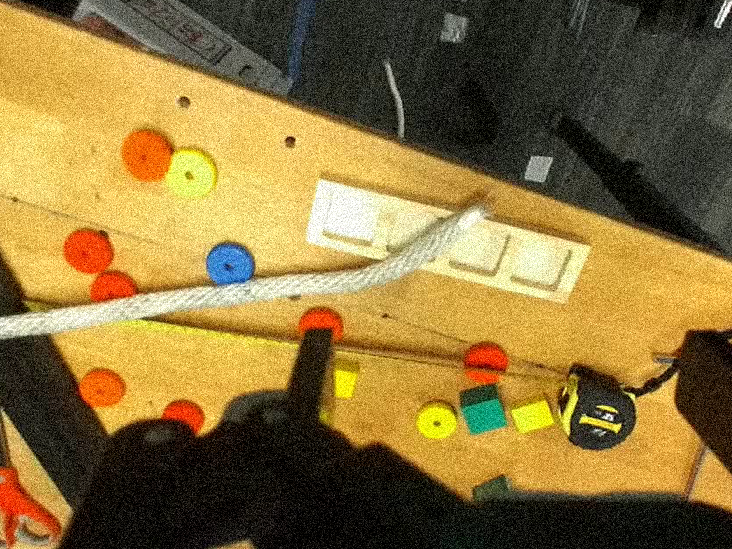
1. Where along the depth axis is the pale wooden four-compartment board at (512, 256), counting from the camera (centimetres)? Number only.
50.1
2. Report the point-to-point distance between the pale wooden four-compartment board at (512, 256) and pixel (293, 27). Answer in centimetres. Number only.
94.8
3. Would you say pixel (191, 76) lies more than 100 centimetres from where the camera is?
no
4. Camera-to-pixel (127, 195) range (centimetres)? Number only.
50.5
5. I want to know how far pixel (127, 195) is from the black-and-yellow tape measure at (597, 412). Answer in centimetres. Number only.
42.0
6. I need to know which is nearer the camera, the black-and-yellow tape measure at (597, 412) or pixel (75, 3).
black-and-yellow tape measure at (597, 412)
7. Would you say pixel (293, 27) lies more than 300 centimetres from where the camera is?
no
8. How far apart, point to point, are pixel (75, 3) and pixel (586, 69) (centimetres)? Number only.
102.3
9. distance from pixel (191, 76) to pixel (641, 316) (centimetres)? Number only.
40.2
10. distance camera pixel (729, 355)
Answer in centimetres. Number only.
13.7
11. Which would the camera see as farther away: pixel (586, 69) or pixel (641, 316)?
pixel (586, 69)
